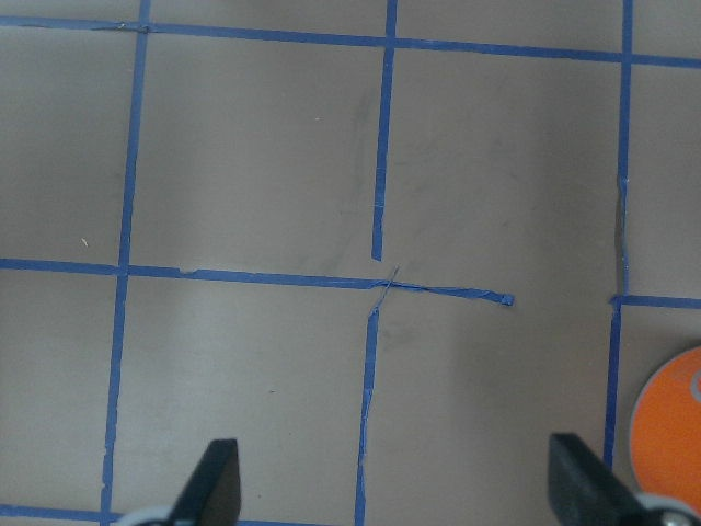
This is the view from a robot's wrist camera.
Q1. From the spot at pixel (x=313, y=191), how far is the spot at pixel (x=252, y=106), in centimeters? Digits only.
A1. 10.2

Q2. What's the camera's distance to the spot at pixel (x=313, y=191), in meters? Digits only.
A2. 0.497

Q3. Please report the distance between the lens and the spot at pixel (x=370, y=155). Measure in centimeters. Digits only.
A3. 49.9

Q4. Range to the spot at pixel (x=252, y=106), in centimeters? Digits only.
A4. 49.8

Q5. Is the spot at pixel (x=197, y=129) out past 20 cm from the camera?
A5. Yes

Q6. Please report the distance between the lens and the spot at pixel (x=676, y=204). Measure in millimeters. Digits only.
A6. 500

